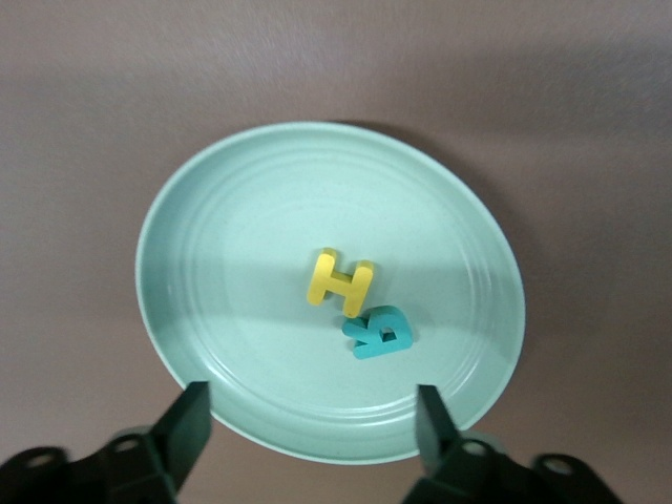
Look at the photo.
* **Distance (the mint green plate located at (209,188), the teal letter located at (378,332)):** 0.115 m
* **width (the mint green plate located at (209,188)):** 0.195 m
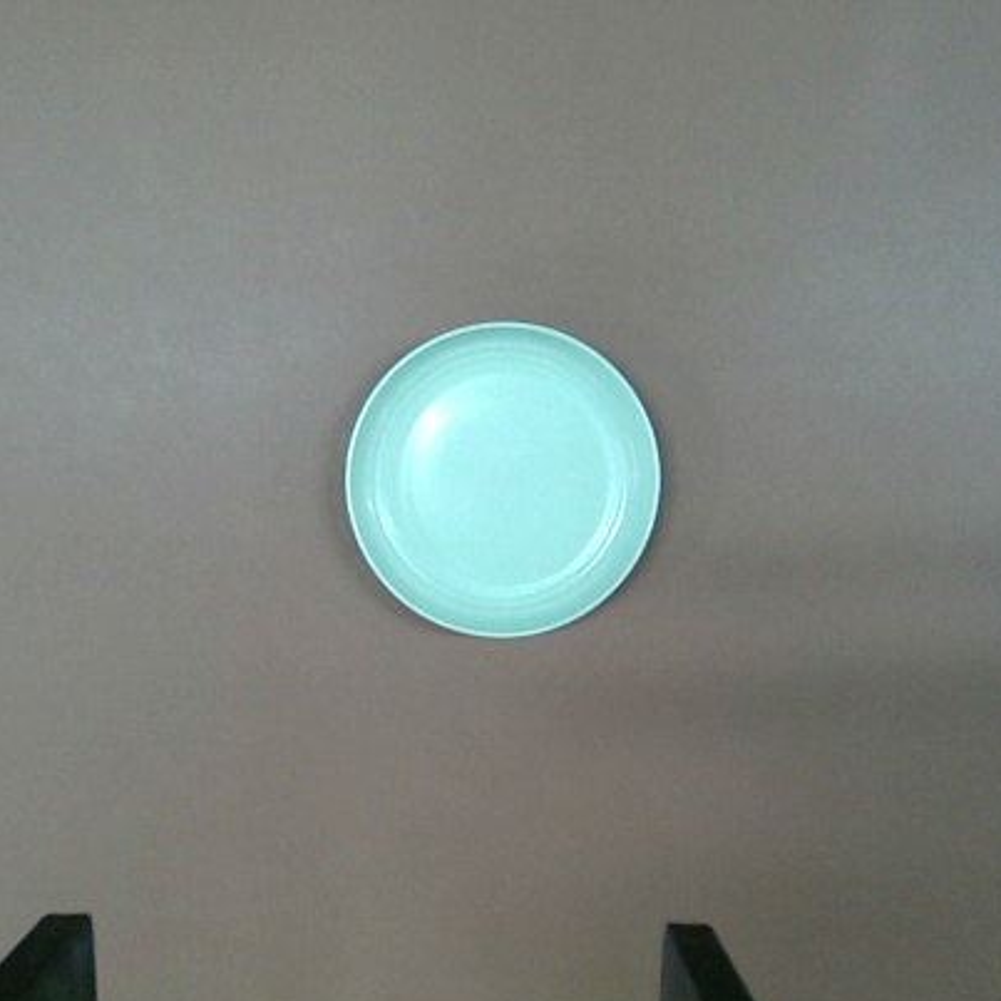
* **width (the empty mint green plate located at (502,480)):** 0.201 m
